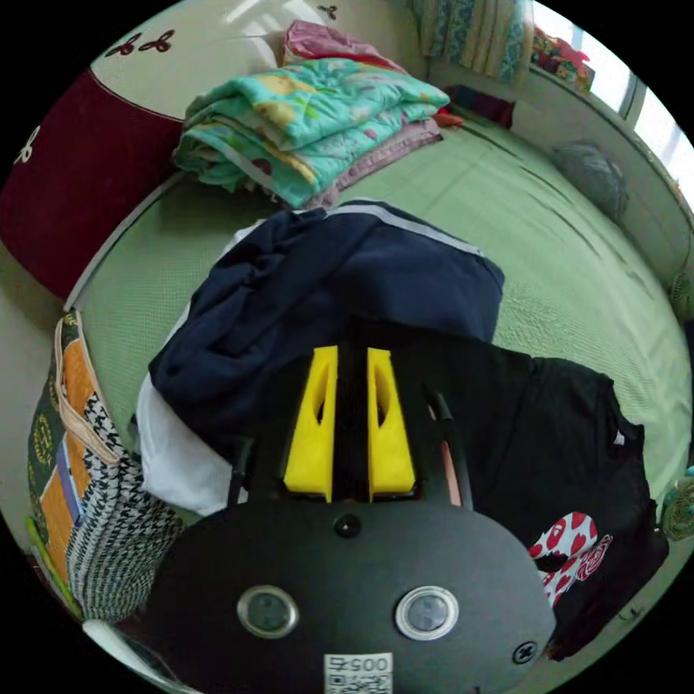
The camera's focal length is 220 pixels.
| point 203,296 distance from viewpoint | 15.3 centimeters |
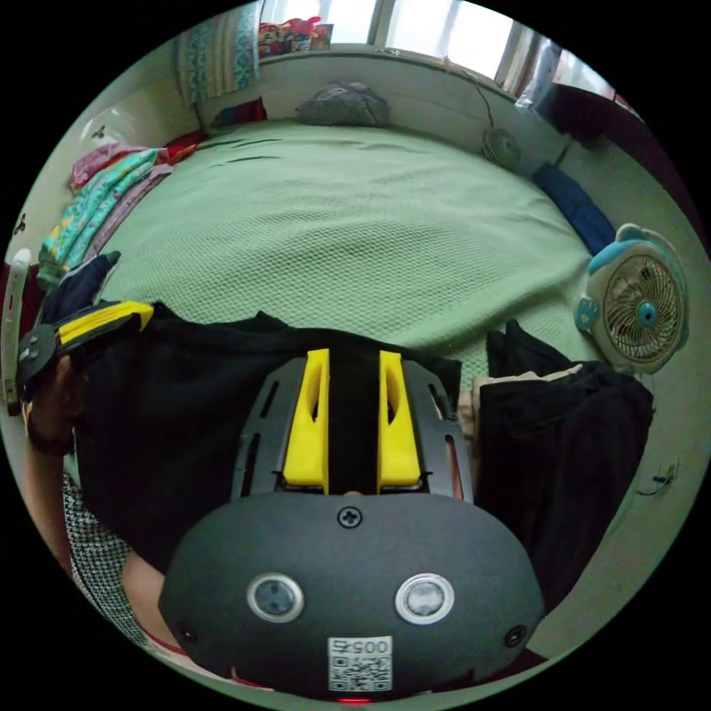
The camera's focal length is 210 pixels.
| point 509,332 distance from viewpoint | 20.1 centimeters |
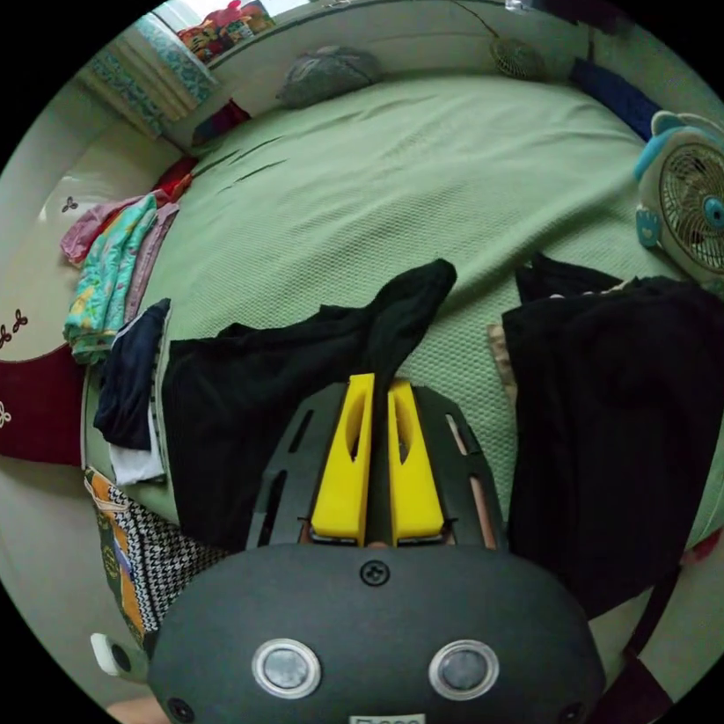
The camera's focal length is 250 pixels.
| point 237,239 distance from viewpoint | 46.5 centimeters |
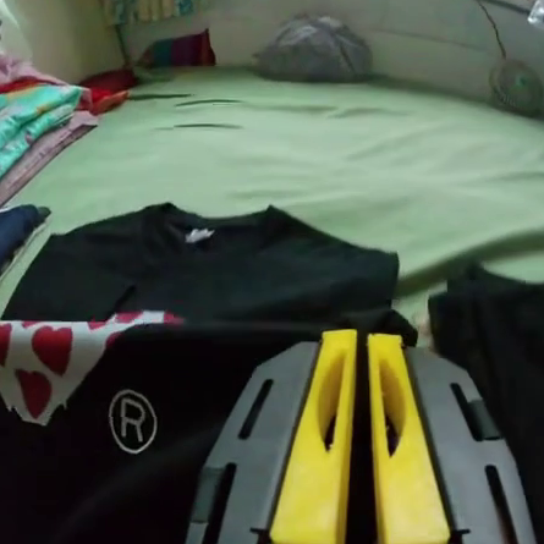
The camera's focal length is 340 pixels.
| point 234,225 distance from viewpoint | 49.6 centimeters |
